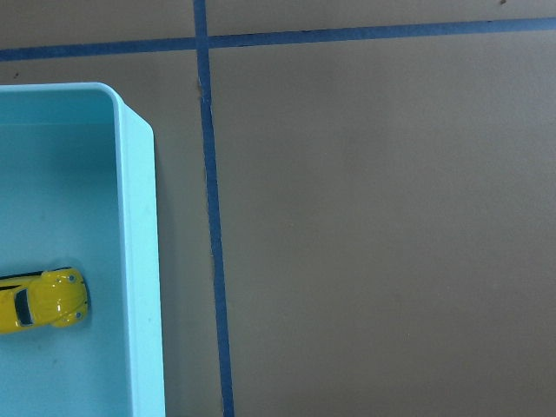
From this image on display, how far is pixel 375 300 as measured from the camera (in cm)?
36.8

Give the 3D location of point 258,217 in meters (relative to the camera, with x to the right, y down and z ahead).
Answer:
(-0.019, 0.009, 0.360)

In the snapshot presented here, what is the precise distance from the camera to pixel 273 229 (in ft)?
1.185

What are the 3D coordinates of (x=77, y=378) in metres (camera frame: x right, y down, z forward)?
(-0.182, 0.155, 0.362)

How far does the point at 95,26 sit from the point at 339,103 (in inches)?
8.69

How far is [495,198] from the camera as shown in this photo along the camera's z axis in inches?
14.32

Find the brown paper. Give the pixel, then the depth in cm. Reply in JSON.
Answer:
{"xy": [391, 216], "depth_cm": 36.3}

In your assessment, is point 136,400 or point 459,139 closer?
point 136,400

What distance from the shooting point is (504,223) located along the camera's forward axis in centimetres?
36.5

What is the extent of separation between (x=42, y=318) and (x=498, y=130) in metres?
0.425

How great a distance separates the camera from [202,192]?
0.358 m

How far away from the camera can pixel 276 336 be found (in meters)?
0.368

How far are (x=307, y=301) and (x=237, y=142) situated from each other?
0.158m

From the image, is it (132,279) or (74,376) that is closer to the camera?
(132,279)

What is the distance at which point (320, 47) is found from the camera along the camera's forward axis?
0.351m

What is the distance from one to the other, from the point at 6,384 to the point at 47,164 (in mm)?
204

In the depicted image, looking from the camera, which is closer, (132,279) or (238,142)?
(132,279)

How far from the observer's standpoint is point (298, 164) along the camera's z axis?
1.174ft
